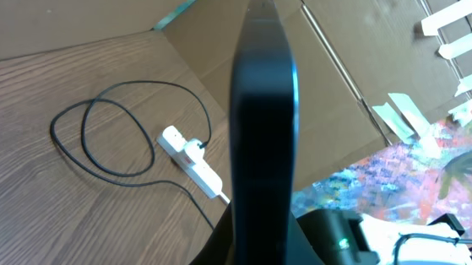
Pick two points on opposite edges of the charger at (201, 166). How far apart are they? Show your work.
Actual span: about 20.2 cm
Opposite edges: (166, 128), (221, 187)
Apparent span = sqrt((221 - 166)^2 + (187 - 128)^2) = 81 px
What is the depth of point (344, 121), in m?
1.00
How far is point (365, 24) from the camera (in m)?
0.88
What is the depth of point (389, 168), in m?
1.07
